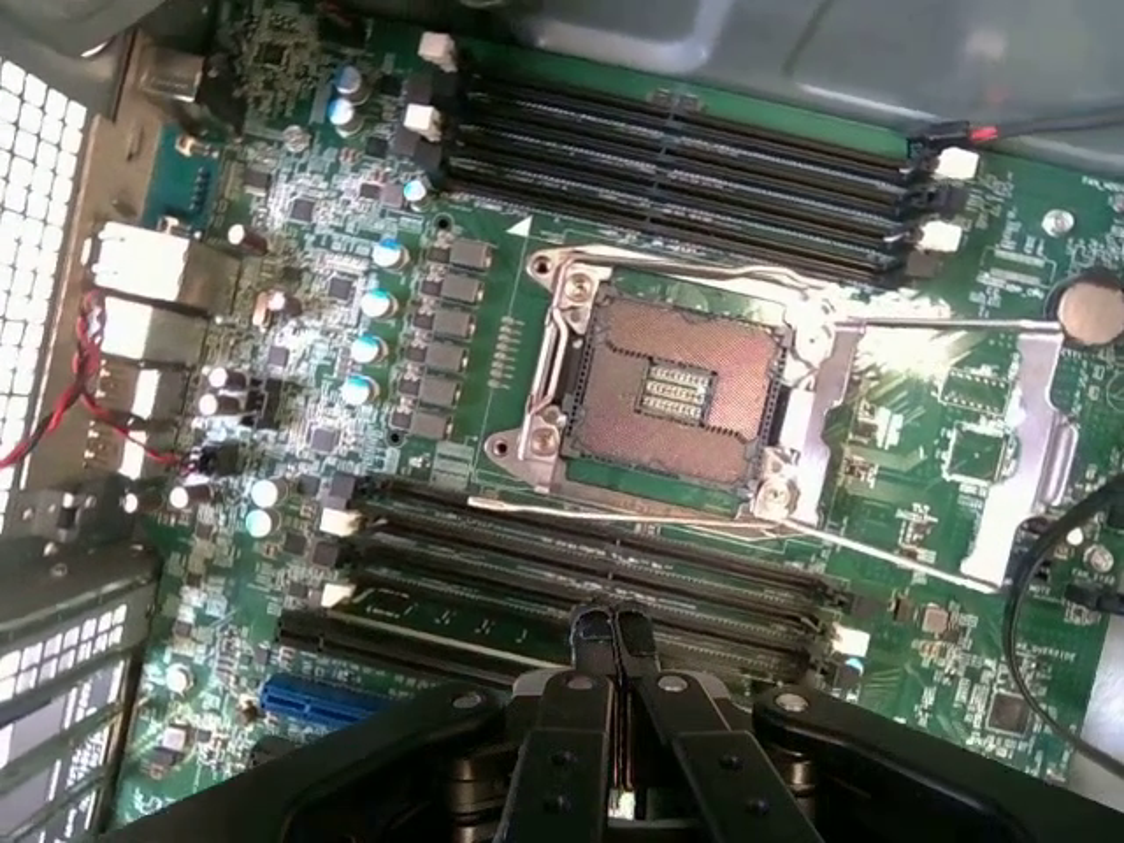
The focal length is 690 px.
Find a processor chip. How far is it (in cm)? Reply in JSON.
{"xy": [677, 385], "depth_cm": 20.8}
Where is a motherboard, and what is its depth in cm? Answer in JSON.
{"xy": [555, 332], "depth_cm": 20.6}
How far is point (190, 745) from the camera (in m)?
0.215
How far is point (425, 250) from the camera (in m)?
0.209
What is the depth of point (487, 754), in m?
0.096
